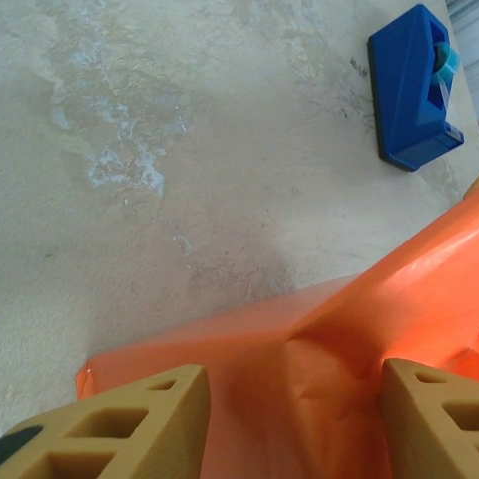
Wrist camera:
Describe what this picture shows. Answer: A gripper with two tan fingers is over an orange plastic bag or sheet on a worn pale surface, with a blue tape dispenser at the upper right.
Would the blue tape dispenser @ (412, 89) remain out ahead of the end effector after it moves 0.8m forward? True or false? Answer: false
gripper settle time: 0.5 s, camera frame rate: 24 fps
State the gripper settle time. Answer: The gripper settle time is 0.5 s.
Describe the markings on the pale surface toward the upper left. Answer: The surface has uneven, shiny whitish streaks and blotches.
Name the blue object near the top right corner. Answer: A tape dispenser
